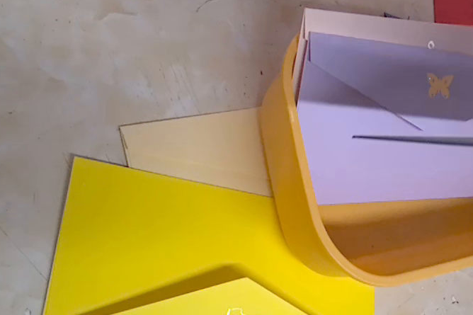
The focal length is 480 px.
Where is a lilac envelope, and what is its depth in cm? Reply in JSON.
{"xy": [366, 86], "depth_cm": 31.3}
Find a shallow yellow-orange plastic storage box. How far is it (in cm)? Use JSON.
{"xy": [376, 242], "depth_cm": 36.0}
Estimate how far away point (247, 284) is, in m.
0.294
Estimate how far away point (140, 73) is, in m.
0.318
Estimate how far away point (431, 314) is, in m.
0.371
